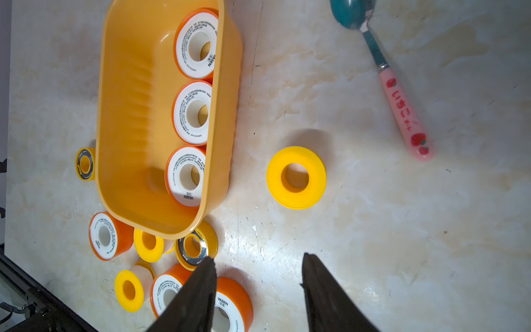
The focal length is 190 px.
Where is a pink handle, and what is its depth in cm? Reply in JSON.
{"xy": [419, 144], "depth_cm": 15.7}
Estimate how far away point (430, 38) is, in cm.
16.2
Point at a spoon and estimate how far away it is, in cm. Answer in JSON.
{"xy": [353, 12], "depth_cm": 17.2}
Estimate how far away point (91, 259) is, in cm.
34.6
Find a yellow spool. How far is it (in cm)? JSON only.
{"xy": [297, 198], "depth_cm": 18.2}
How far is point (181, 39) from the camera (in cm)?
23.4
